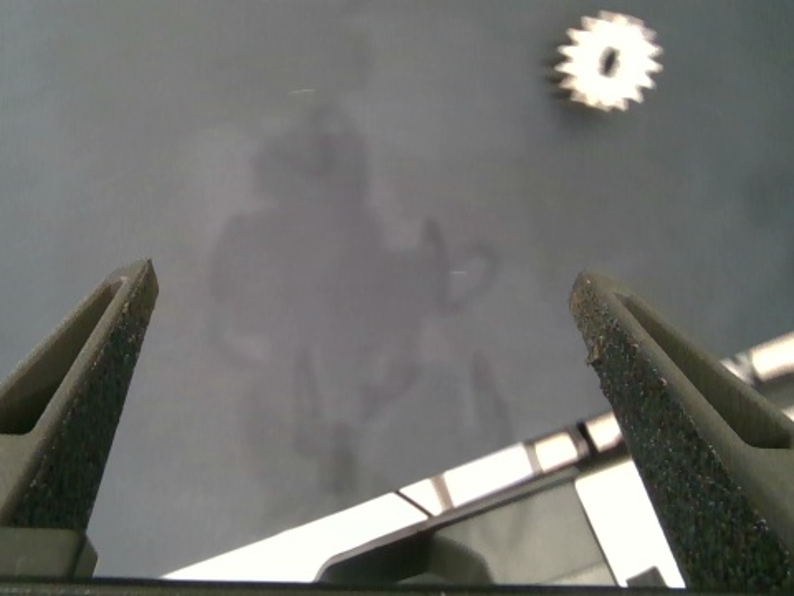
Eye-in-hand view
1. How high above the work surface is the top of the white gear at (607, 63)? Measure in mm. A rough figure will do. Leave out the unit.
20
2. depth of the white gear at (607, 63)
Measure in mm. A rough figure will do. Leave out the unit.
265
